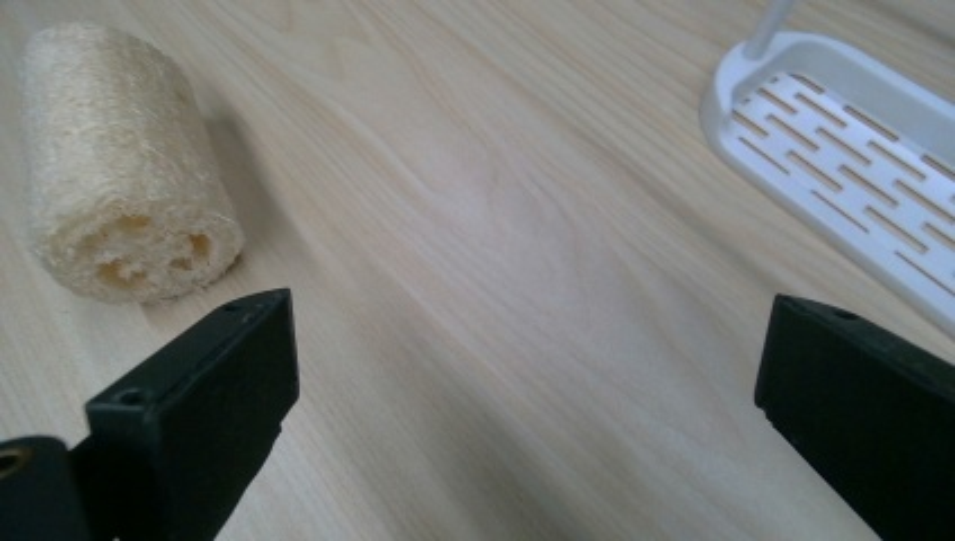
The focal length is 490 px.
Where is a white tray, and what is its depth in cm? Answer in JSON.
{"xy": [845, 125], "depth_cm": 18.5}
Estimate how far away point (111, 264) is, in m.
0.134
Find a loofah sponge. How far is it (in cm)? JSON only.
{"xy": [120, 163], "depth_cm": 12.5}
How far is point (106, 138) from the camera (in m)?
0.128
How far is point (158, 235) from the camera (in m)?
0.134
